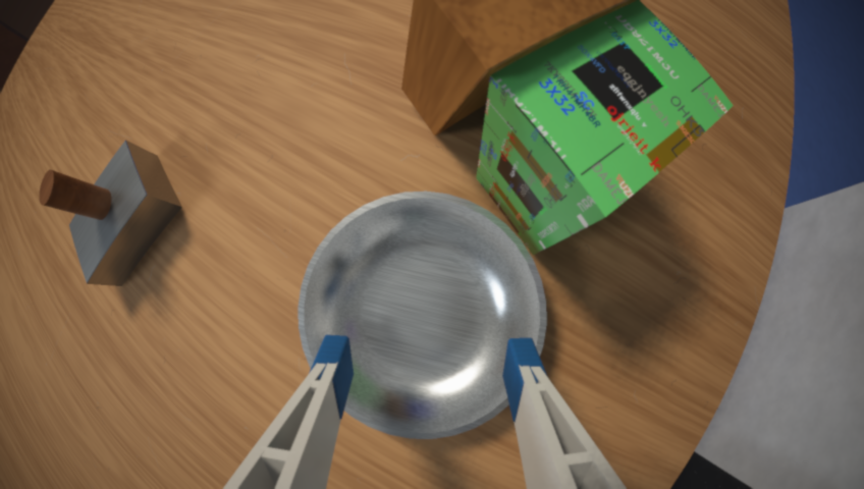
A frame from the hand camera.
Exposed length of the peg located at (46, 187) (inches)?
1.8 inches
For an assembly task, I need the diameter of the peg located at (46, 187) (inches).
0.8 inches
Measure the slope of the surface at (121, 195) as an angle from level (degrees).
0 degrees
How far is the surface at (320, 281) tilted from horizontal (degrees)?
54 degrees
